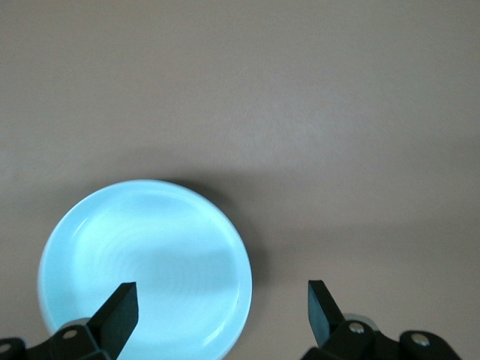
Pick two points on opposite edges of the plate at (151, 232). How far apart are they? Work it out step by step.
Real size ≈ 18.8 cm
Edges: (39, 270), (250, 270)
Size in pixels = 250 - 39 = 211 px
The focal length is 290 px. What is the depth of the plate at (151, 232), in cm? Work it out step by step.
Depth = focal length · real size / size in pixels = 290 · 18.8 / 211 = 25.8 cm
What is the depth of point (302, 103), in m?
0.26
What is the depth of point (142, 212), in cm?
25.9
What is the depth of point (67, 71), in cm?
25.2
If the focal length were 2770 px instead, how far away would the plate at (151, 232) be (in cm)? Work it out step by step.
Depth = focal length · real size / size in pixels = 2770 · 18.8 / 211 = 246.8 cm
